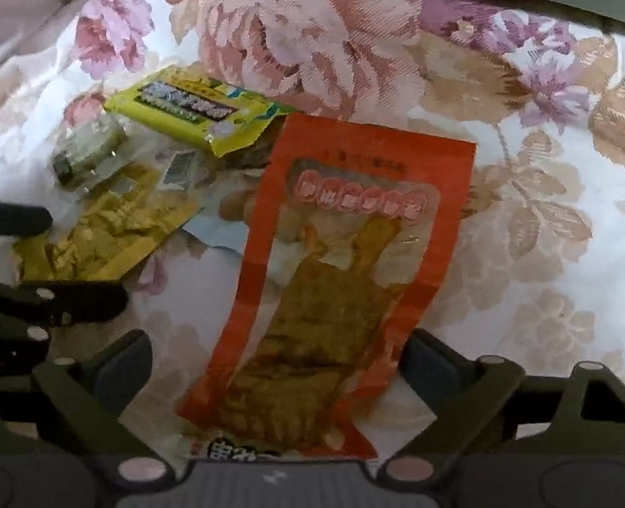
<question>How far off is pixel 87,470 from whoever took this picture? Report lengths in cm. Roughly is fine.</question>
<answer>5 centimeters.</answer>
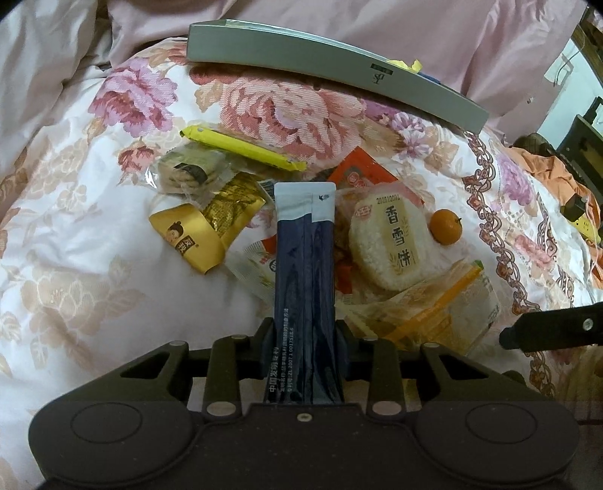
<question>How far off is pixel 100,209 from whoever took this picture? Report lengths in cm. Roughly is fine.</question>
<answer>17 centimeters.</answer>
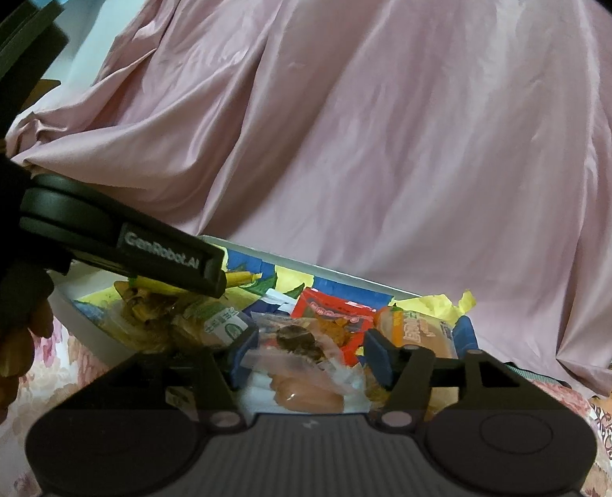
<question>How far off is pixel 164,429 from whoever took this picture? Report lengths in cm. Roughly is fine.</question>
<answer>5 centimeters.</answer>
